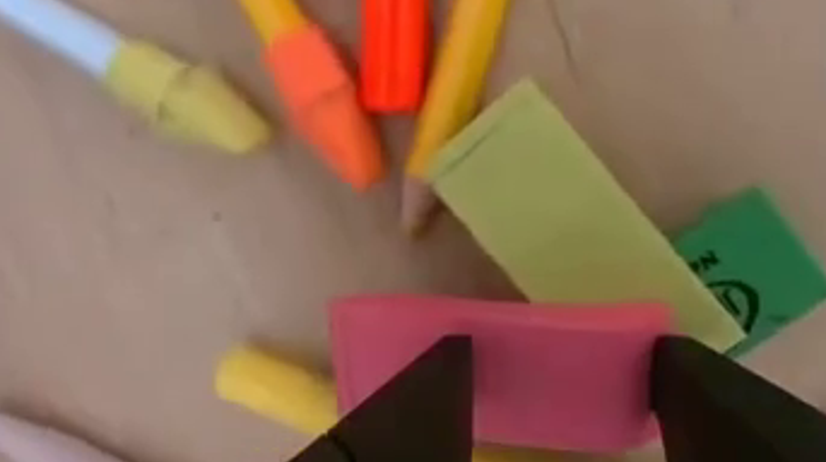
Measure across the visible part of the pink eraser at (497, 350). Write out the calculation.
Real size: about 2.0 cm
Endpoints: (494, 443), (500, 301)
Size in the image = sqrt((500 - 494)^2 + (443 - 301)^2) = 142 px
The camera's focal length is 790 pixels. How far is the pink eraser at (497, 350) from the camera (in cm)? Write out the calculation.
Depth = focal length * real size / size in the image = 790 * 2.0 / 142 = 11.1 cm
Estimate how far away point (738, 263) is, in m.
0.105
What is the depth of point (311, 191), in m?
0.112
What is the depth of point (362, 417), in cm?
7.7
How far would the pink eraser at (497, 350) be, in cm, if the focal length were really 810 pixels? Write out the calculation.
Depth = focal length * real size / size in the image = 810 * 2.0 / 142 = 11.4 cm
